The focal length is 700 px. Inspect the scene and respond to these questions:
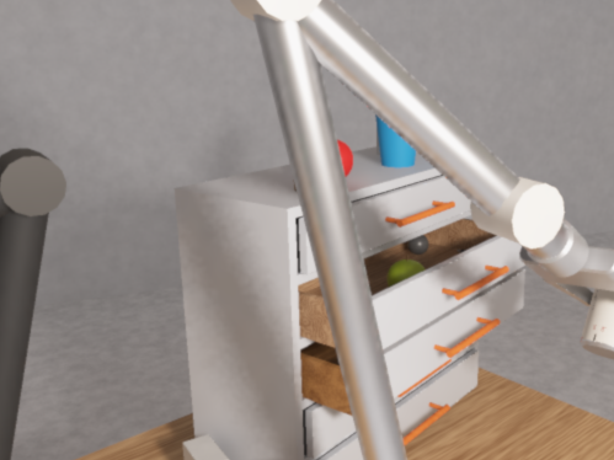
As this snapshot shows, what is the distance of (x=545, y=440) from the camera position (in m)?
1.182

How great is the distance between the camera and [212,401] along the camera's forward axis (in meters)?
1.079

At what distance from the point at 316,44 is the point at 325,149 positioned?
0.085 metres

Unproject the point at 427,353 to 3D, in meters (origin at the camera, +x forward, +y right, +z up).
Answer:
(1.009, 0.175, -0.179)

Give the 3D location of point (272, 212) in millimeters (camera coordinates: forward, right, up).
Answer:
(904, -43, 23)

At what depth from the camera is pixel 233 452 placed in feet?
3.518

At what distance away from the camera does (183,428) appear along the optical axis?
4.227 feet

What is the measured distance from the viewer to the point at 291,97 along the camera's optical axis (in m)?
0.578

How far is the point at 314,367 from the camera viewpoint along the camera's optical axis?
948mm

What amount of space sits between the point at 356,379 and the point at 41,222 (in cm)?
34.5

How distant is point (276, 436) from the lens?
0.997m

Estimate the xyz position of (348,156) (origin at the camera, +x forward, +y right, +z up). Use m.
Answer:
(1.025, 0.062, 0.107)

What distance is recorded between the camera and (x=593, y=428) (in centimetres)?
121.0

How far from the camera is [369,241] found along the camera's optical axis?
1009 millimetres
